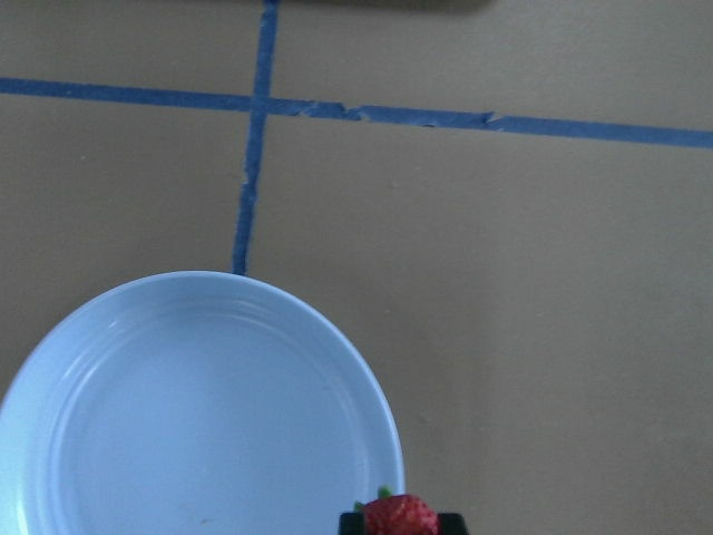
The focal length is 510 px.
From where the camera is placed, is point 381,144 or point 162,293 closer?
point 162,293

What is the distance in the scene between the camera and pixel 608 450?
26.7 centimetres

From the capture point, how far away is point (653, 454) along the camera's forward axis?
0.27 metres

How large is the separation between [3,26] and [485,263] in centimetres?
32.2

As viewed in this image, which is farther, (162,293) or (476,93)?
(476,93)

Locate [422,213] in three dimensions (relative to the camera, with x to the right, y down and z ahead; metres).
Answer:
(0.036, -0.029, 0.287)

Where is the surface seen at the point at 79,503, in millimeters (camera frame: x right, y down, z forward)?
(-146, 124, 269)

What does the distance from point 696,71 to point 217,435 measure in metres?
0.33

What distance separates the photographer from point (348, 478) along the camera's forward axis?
265mm

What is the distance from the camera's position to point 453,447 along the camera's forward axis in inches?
10.60

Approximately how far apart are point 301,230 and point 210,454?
5.07 inches

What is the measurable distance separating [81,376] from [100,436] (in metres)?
0.03

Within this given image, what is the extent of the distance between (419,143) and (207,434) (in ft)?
0.64

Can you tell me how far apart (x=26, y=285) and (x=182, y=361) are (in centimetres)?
10.2

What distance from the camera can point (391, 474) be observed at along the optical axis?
0.25m

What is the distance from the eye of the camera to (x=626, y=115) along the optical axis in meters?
0.29

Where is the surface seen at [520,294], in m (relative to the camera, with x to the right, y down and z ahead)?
(0.088, 0.016, 0.279)

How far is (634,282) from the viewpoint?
0.908 feet

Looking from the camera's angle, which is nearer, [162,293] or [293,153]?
[162,293]

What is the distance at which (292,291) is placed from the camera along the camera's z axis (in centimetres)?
28.3

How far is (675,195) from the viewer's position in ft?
0.93
